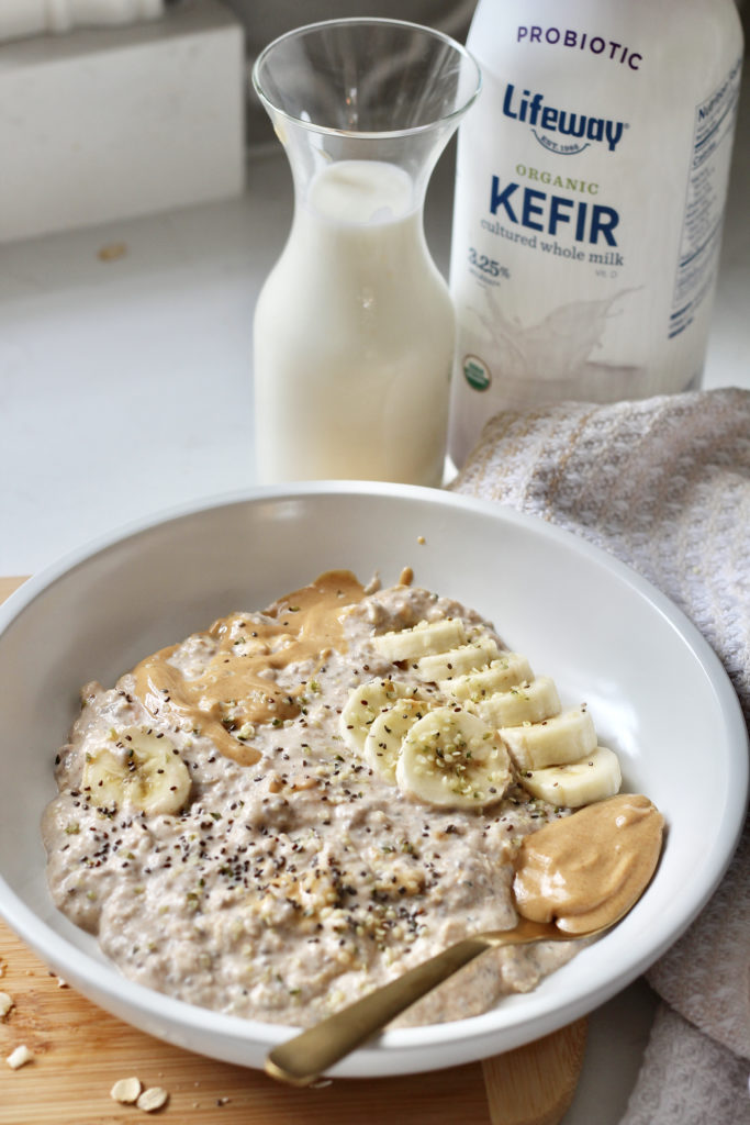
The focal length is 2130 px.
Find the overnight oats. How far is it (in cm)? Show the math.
Pixel: (317, 804)
Endpoints: (47, 868), (609, 750)
Size in pixels = √((609 − 47)² + (868 − 750)²) = 574 px
Physical size ≈ 15.7 cm
Distance = focal length × physical size ÷ size in pixels = 2130 × 15.7 ÷ 574 = 58.3 cm
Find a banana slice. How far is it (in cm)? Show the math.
Pixel: (454, 760)
Endpoints: (402, 747), (510, 776)
Size in pixels = √((510 − 402)² + (776 − 747)²) = 112 px
Physical size ≈ 3.1 cm
Distance = focal length × physical size ÷ size in pixels = 2130 × 3.1 ÷ 112 = 59.0 cm
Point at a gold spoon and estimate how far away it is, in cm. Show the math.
Pixel: (396, 997)
Endpoints: (266, 1071), (629, 902)
Size in pixels = √((629 − 266)² + (1071 − 902)²) = 400 px
Physical size ≈ 9.7 cm
Distance = focal length × physical size ÷ size in pixels = 2130 × 9.7 ÷ 400 = 51.7 cm
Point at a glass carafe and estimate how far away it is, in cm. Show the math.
Pixel: (358, 252)
Endpoints: (347, 475), (368, 19)
Size in pixels = √((368 − 347)² + (475 − 19)²) = 456 px
Physical size ≈ 14.5 cm
Distance = focal length × physical size ÷ size in pixels = 2130 × 14.5 ÷ 456 = 67.7 cm
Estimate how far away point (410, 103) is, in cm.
68.3
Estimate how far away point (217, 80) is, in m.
0.889
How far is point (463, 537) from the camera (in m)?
0.669
